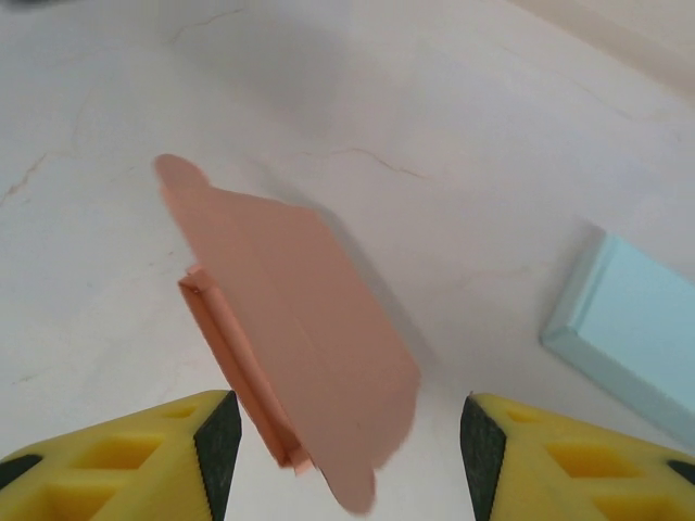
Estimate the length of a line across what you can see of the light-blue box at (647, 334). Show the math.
Physical size ≈ 11.2 cm
Edge pixels: (610, 392), (685, 279)
Size in the image = √((685 − 610)² + (392 − 279)²) = 136 px
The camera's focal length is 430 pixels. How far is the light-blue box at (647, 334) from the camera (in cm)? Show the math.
Distance from the camera = focal length × physical size / size in the image = 430 × 11.2 / 136 = 35.4 cm
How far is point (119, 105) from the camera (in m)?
0.390
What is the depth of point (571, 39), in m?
0.498
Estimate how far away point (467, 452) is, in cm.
9.3
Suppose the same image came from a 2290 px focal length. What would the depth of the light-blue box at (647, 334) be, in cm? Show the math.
Distance from the camera = focal length × physical size / size in the image = 2290 × 11.2 / 136 = 188.6 cm
